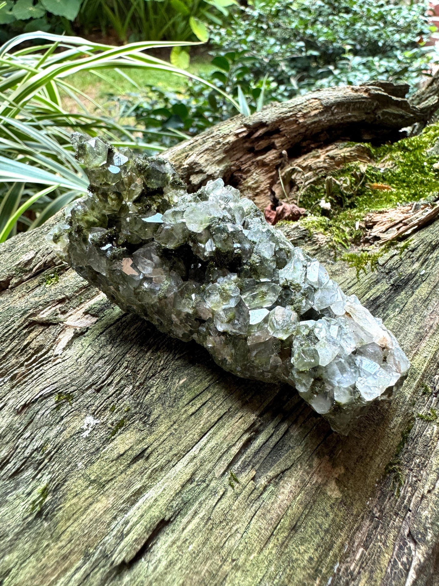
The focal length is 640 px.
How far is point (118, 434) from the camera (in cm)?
17.8
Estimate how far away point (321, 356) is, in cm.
16.8
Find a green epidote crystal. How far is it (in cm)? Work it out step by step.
Position in the image: (224, 282)
Edge pixels: (72, 142), (391, 393)
Size in pixels = √((391 - 72)² + (393 - 142)²) = 406 px
Real size ≈ 11.5 cm
Distance = focal length · real size / size in pixels = 640 · 11.5 / 406 = 18.1 cm
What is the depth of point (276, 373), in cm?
18.0
